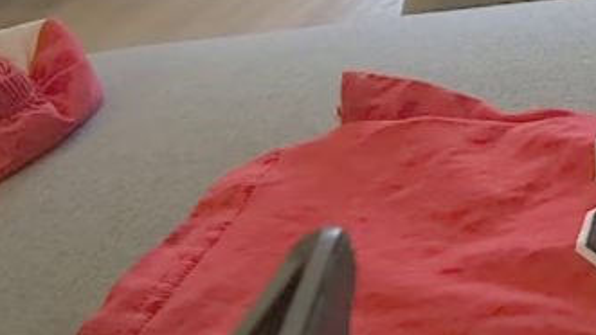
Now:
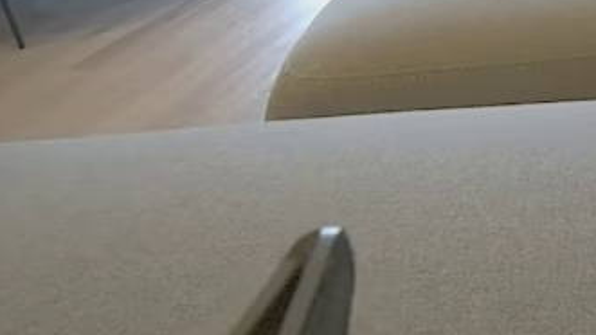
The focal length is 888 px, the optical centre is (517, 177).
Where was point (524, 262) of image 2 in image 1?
out of view
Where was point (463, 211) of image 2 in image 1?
out of view
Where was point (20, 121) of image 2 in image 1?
[156, 41]
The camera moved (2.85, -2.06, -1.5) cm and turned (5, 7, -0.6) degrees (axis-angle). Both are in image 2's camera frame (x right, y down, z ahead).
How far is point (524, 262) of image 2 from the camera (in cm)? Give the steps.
In image 1: out of view, so can't triangulate
Depth ≈ 35.9 cm
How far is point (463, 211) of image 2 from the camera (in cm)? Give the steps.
In image 1: out of view, so can't triangulate
Depth ≈ 40.4 cm
